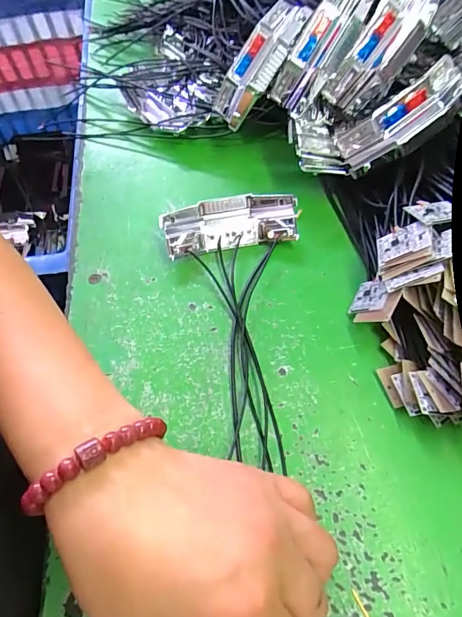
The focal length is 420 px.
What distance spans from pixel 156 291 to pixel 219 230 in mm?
65

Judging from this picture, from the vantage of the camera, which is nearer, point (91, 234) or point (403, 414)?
point (403, 414)

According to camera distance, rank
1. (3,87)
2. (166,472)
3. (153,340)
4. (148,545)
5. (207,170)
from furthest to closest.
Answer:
(3,87) > (207,170) > (153,340) > (166,472) > (148,545)

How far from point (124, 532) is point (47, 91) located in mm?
913

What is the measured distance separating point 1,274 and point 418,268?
23.5 centimetres

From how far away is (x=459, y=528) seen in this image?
22.0cm

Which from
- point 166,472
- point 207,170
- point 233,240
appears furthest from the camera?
point 207,170

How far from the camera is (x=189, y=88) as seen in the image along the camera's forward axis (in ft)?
1.26

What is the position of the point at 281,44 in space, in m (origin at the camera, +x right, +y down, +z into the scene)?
(0.037, -0.195, 0.315)

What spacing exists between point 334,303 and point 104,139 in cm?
26.5

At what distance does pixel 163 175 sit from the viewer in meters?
0.37

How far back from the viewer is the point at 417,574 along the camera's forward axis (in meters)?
0.21

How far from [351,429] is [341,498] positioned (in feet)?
0.13

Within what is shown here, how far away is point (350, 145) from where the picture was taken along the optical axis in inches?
12.25

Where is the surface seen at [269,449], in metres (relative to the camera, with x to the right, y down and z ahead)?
(0.022, 0.080, 0.241)

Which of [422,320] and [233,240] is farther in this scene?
[233,240]

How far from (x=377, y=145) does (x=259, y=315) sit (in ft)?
0.48

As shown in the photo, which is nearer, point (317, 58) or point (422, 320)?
point (422, 320)

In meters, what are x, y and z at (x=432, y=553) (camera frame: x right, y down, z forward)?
(0.101, 0.123, 0.214)

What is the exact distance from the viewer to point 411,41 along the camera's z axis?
29.5 centimetres

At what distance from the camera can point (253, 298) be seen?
0.973 ft

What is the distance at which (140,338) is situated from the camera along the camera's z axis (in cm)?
28.5

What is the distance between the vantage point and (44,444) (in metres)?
0.17
